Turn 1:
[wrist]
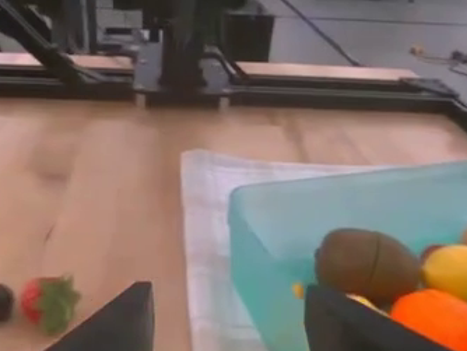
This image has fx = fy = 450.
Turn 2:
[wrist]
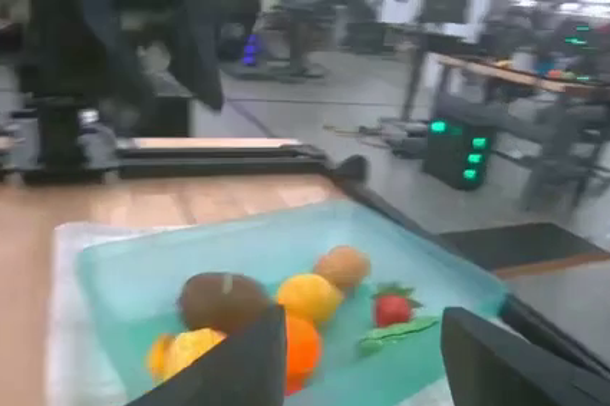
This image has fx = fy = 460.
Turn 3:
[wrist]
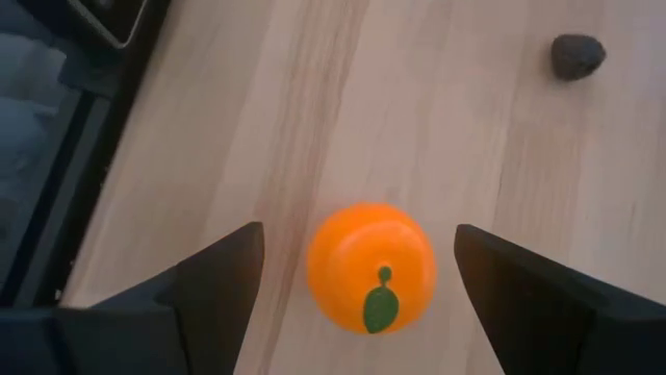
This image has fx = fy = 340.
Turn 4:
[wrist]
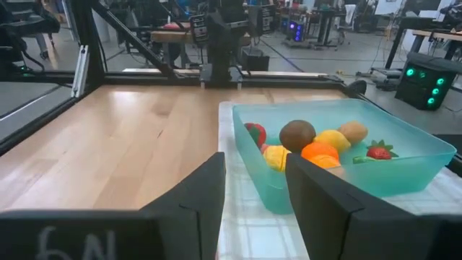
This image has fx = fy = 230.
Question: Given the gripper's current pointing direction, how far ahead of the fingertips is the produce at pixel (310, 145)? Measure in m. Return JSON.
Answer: {"answer_m": 0.220}

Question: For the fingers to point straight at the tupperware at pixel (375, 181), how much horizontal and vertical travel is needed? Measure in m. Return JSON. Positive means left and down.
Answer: {"left_m": -0.163, "down_m": 0.102}

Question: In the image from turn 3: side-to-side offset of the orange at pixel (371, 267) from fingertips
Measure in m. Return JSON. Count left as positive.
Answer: {"left_m": -0.003}

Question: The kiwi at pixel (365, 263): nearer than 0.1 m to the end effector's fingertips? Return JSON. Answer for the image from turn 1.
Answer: {"answer": false}

